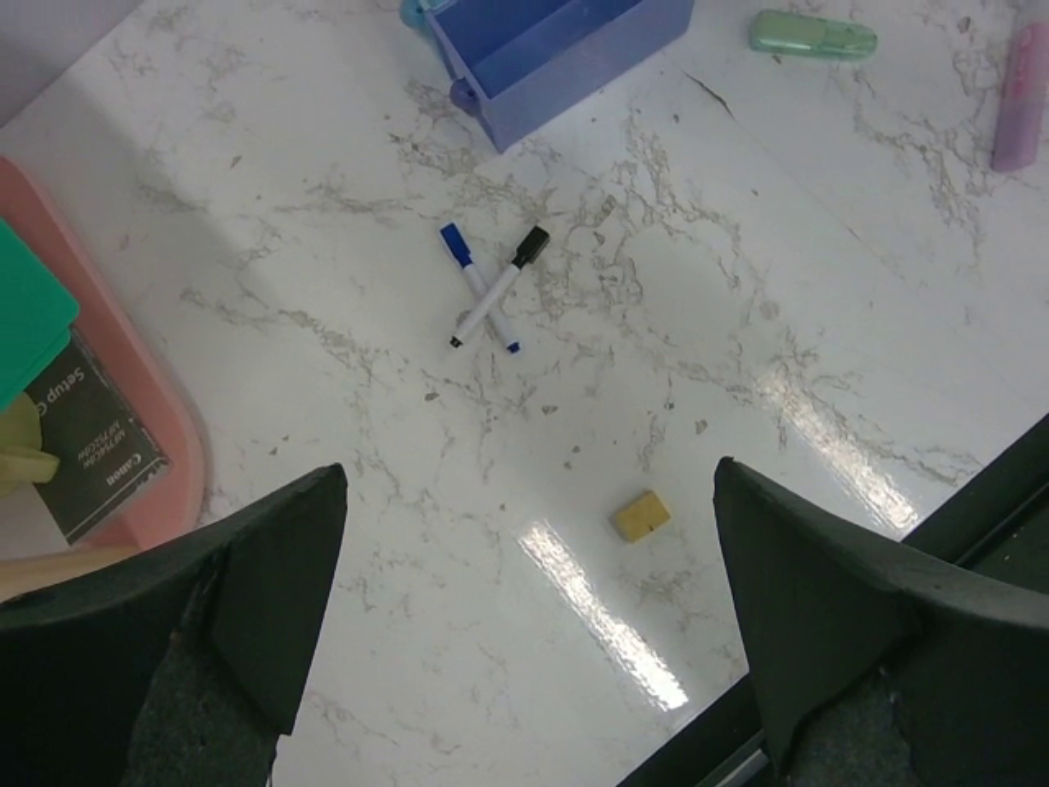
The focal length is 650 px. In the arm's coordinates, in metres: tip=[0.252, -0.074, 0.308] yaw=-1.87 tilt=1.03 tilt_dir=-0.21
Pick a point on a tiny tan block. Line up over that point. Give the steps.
Tiny tan block: pixel (646, 515)
Where the gripper would land: (600, 485)
Gap right in the image ≈ 0.030 m
Gap up in the image ≈ -0.020 m
Image right, in the arm's axes = (cos(yaw), sin(yaw)) = (cos(-1.87), sin(-1.87)) = (-0.295, -0.956)
Image up, in the arm's axes = (-sin(yaw), cos(yaw)) = (0.956, -0.295)
Move = gap right × image right + gap up × image up = 0.030 × (-0.295, -0.956) + (-0.020) × (0.956, -0.295) = (-0.028, -0.023) m
Goal = tip + move = (0.252, -0.074) + (-0.028, -0.023) = (0.224, -0.097) m
Distance to move = √((-0.028)² + (-0.023)²) = 0.036 m
Lined up before the move (within 0.02 m)? 0.036 ≥ 0.02, so no
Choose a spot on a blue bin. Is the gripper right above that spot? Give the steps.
Blue bin: pixel (563, 53)
Where the gripper would land: (600, 485)
Gap right in the image ≈ -0.012 m
Gap up in the image ≈ 0.275 m
Image right, in the arm's axes = (cos(yaw), sin(yaw)) = (cos(-1.87), sin(-1.87)) = (-0.295, -0.956)
Image up, in the arm's axes = (-sin(yaw), cos(yaw)) = (0.956, -0.295)
Move = gap right × image right + gap up × image up = -0.012 × (-0.295, -0.956) + 0.275 × (0.956, -0.295) = (0.266, -0.070) m
Goal = tip + move = (0.252, -0.074) + (0.266, -0.070) = (0.518, -0.144) m
Distance to move = √(0.266² + (-0.070)²) = 0.275 m
Lined up (within 0.02 m)? 0.275 ≥ 0.02, so no
